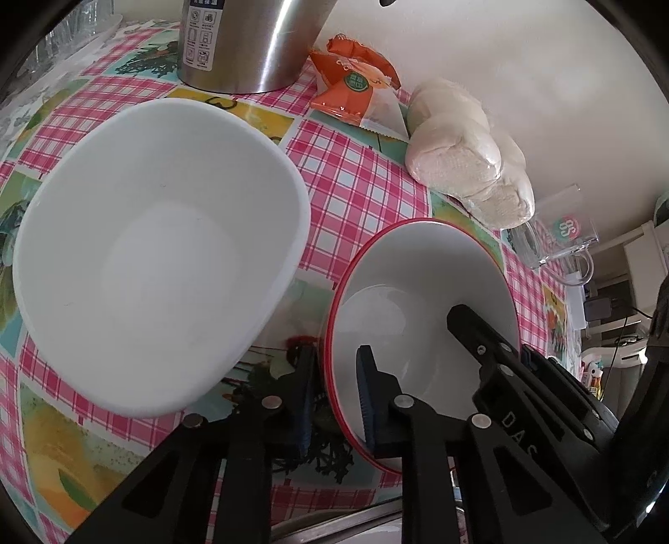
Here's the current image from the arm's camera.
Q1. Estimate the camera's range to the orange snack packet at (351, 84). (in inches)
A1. 5.9

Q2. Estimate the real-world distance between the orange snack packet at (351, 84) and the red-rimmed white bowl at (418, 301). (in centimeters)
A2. 16.9

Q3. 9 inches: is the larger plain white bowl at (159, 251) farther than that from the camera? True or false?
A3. false

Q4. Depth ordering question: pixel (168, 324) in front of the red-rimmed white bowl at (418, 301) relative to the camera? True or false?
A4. true

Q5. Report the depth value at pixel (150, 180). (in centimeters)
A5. 9.6

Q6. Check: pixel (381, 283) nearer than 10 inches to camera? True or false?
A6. true

